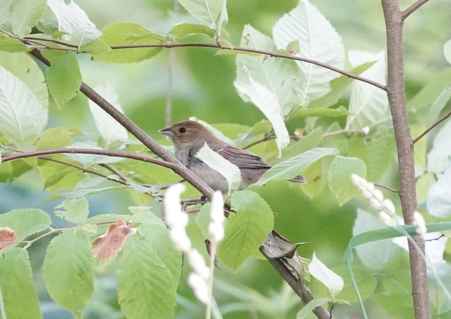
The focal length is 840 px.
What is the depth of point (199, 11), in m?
0.46
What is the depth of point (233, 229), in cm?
42.4
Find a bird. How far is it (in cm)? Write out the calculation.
Location: (231, 153)
Edge pixels: (159, 131), (306, 183)
Size in the image = √((306 - 159)² + (183 - 131)²) = 156 px
Physical size ≈ 12.7 cm
Distance from the camera = focal length · physical size / size in the image = 840 · 12.7 / 156 = 68.4 cm
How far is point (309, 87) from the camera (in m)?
0.51
